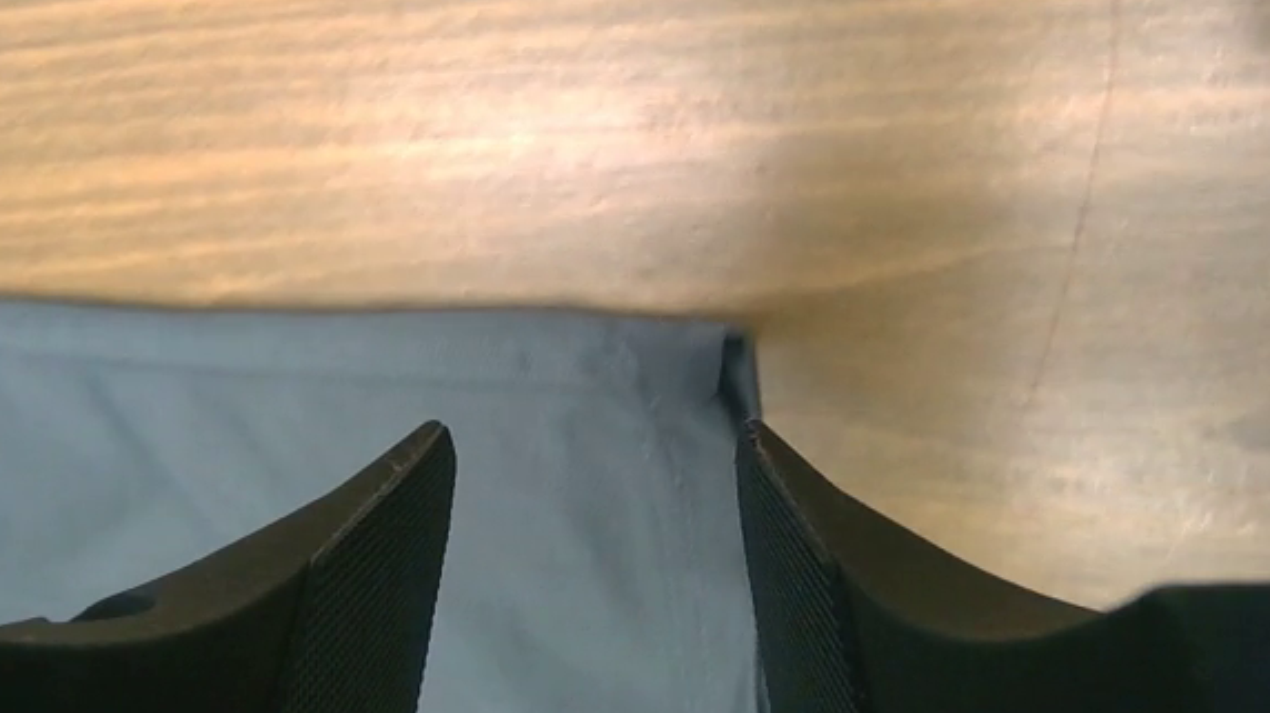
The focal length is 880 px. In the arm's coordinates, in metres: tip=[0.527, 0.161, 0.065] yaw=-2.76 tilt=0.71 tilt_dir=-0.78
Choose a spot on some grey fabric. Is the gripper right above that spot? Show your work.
Grey fabric: pixel (94, 445)
Going straight down, the gripper lands at: (664, 373)
Gap right in the picture ~ -0.170 m
Gap up in the picture ~ -0.035 m
Picture right, in the arm's axes = (cos(yaw), sin(yaw)) = (cos(-2.76), sin(-2.76)) = (-0.928, -0.372)
Picture up, in the arm's axes = (-sin(yaw), cos(yaw)) = (0.372, -0.928)
Move = gap right * picture right + gap up * picture up = -0.170 * (-0.928, -0.372) + (-0.035) * (0.372, -0.928) = (0.145, 0.096) m
New position = tip + move = (0.527, 0.161) + (0.145, 0.096) = (0.672, 0.257) m
Length of the move = sqrt(0.145**2 + 0.096**2) = 0.174 m
Lined up (within 0.02 m)? 0.174 >= 0.02, so no
